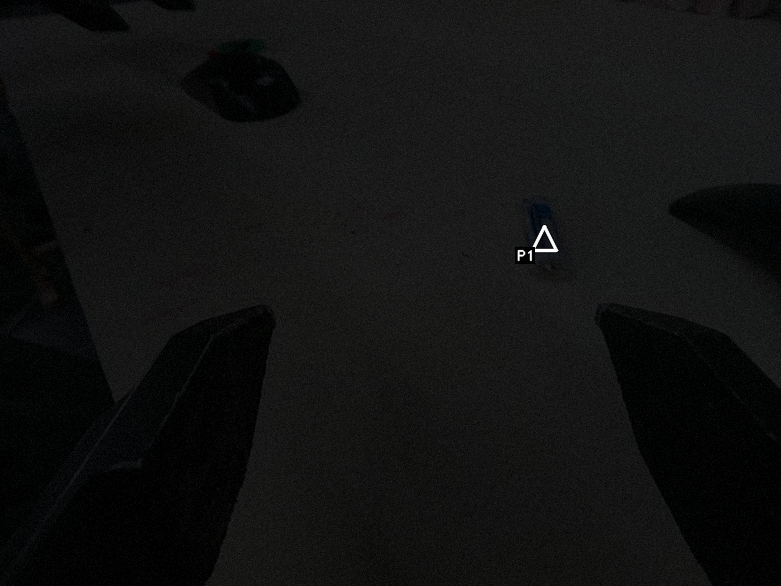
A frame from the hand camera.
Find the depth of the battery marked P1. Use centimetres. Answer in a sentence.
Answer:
I'd say 19.2 cm.
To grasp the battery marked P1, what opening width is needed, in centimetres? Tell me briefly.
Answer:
About 1.2 cm, judging by the image.
